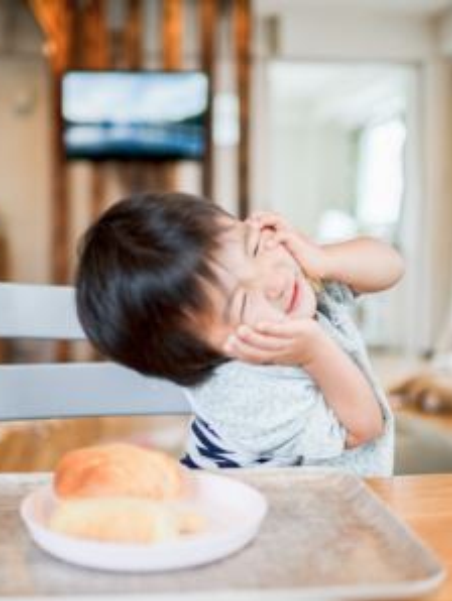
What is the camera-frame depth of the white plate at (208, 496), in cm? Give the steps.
Opposite edges: (26, 529), (267, 513)
True span across the view ≈ 16.6 cm
Apparent span = √((267 - 26)² + (529 - 513)²) = 242 px
Focal length ≈ 770 px
Depth = focal length × true span / apparent span = 770 × 16.6 / 242 = 52.8 cm
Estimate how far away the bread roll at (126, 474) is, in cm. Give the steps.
Opposite edges: (54, 469), (183, 472)
True span across the view ≈ 10.1 cm
Apparent span = √((183 - 54)² + (472 - 469)²) = 129 px
Depth = focal length × true span / apparent span = 770 × 10.1 / 129 = 60.3 cm
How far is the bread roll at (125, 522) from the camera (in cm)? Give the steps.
Opposite edges: (49, 519), (202, 520)
True span across the view ≈ 11.0 cm
Apparent span = √((202 - 49)² + (520 - 519)²) = 153 px
Depth = focal length × true span / apparent span = 770 × 11.0 / 153 = 55.4 cm
